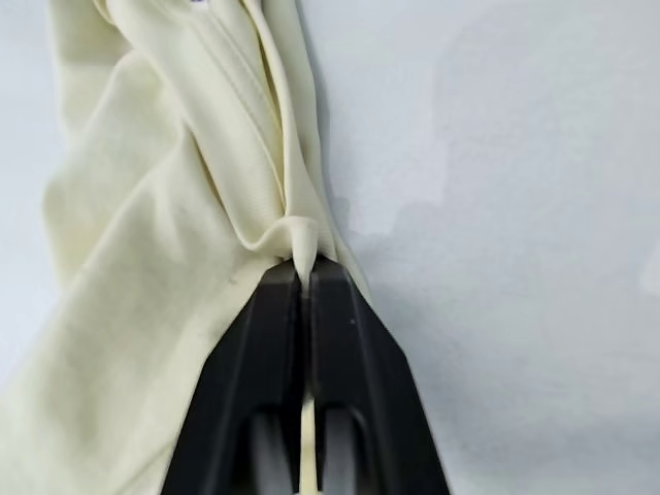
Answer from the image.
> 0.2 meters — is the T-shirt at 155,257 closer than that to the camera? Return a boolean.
true
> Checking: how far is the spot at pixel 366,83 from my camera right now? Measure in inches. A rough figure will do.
roughly 4 inches
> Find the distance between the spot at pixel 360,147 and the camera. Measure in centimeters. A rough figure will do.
roughly 9 centimeters
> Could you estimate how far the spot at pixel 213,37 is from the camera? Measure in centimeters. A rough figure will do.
roughly 10 centimeters
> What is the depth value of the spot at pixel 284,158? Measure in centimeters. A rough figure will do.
roughly 9 centimeters
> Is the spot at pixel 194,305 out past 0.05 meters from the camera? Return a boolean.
true
